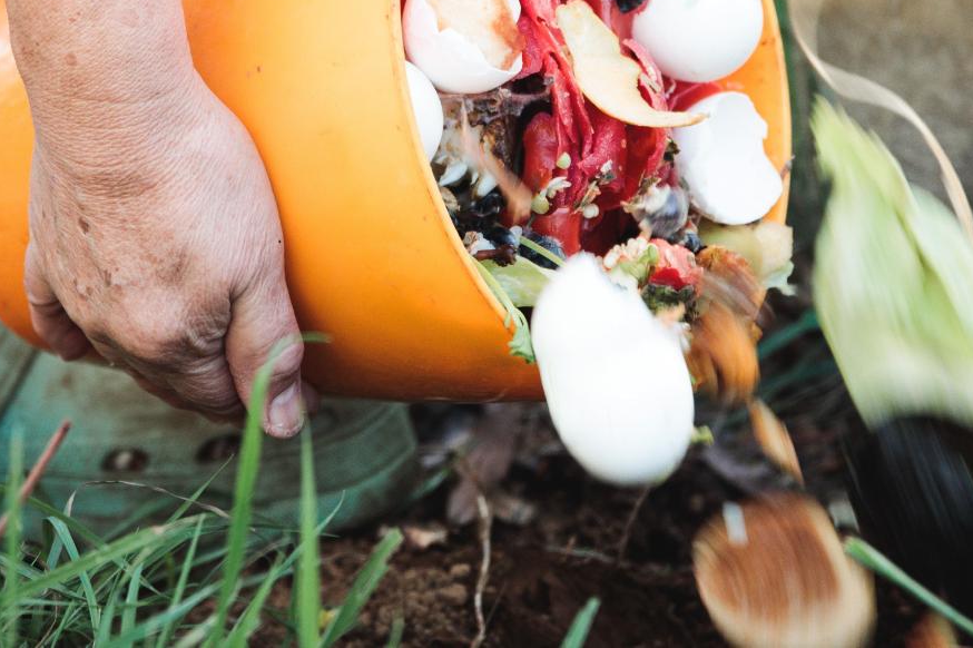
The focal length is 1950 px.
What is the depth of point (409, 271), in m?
0.47
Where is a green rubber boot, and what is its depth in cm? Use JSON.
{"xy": [160, 443], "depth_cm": 66.6}
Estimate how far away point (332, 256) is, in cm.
48.8
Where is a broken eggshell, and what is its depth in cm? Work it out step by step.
Pixel: (611, 375)
Endpoints: (567, 259), (655, 482)
Span in pixels = √((655 - 567)² + (482 - 259)²) = 240 px
True span ≈ 5.7 cm
Depth = focal length · true span / span in pixels = 1950 · 5.7 / 240 = 46.3 cm
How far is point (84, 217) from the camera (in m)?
0.49
